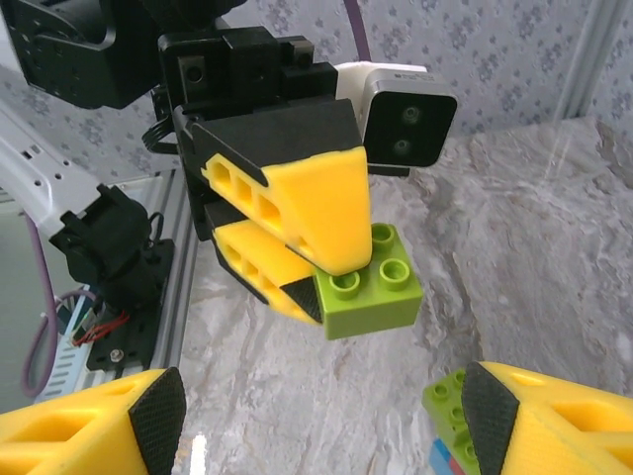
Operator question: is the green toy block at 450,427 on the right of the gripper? yep
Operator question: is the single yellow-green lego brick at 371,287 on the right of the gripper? yep
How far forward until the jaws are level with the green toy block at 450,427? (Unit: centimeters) 8.6 cm
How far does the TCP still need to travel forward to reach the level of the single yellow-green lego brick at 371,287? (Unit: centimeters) 3.6 cm
